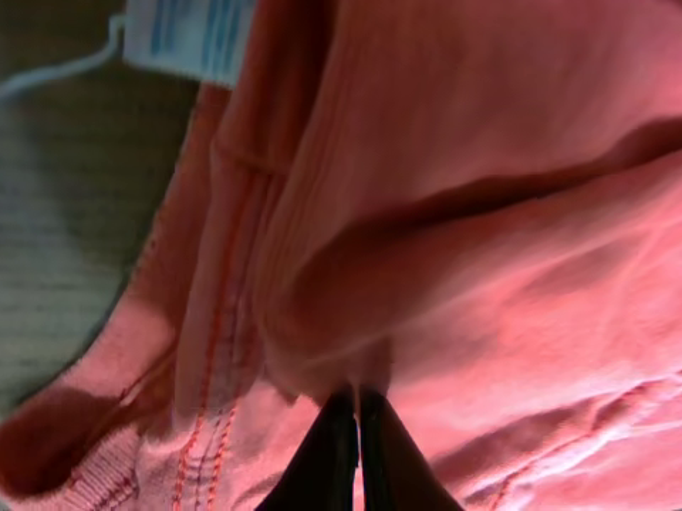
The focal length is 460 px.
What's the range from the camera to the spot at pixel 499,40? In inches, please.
2.9 in

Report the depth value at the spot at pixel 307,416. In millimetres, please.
100 mm

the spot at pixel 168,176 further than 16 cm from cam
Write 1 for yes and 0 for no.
0

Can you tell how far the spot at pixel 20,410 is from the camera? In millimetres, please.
92 mm

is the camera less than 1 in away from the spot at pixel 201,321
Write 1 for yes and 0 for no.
0

